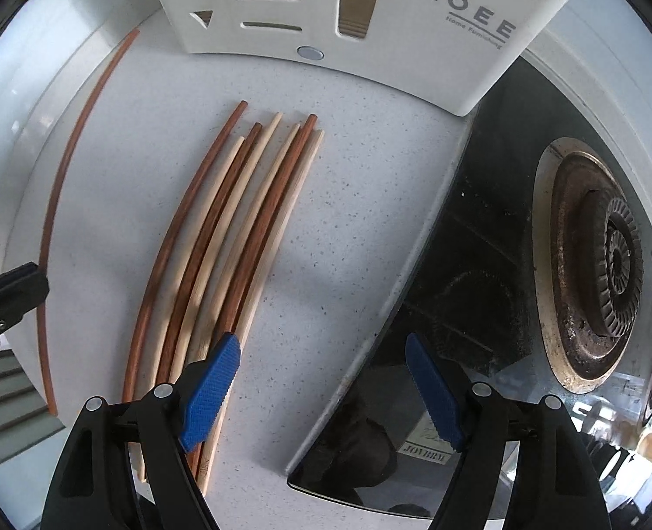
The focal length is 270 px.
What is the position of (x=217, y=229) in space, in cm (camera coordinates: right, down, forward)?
(-5.4, -1.8, 12.7)

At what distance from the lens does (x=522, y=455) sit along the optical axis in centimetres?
4.9

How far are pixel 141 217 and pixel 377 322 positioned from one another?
0.473 feet

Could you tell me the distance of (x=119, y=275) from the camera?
0.411 ft

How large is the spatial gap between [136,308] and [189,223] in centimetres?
5.9

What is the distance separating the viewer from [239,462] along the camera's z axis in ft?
0.393

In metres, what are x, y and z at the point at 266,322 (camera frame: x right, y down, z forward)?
(-0.029, 0.028, 0.127)

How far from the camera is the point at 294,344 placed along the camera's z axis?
0.127 meters

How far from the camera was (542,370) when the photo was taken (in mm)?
122

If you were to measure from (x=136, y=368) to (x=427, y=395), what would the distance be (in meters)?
0.153

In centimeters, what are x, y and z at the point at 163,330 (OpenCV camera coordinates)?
(-8.6, 3.5, 12.2)

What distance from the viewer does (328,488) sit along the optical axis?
0.385ft

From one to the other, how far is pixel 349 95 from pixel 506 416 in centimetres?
17.1

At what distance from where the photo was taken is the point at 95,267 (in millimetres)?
125

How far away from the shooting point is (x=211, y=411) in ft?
0.252

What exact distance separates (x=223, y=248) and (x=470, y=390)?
0.405 feet

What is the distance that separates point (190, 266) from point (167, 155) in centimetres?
7.1

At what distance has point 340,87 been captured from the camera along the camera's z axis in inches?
5.44
